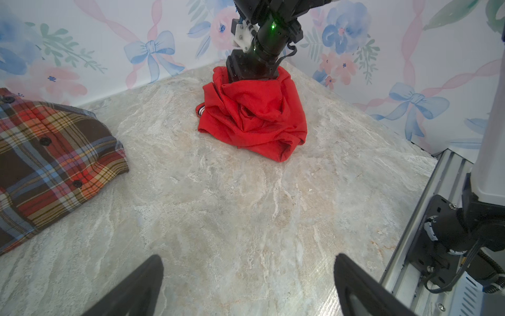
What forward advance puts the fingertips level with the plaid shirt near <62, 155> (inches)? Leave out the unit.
7.9
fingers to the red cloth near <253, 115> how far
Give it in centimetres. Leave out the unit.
34.4
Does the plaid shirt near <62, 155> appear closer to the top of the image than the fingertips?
yes
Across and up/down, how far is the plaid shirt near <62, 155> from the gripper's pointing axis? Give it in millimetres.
299 left, 33 down
